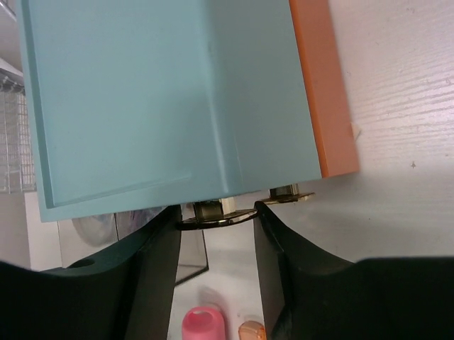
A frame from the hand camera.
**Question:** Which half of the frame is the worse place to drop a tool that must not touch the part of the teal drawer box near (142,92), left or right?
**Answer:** left

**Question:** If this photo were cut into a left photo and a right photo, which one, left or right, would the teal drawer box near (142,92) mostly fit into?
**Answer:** left

